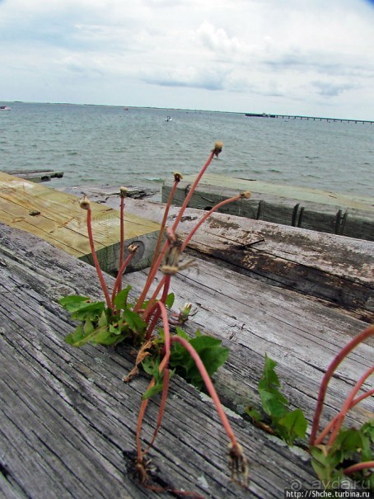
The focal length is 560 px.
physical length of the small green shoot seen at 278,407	0.074 meters
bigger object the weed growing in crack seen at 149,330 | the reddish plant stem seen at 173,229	the weed growing in crack
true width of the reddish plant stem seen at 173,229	0.003 meters
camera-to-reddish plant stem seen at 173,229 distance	0.467 meters
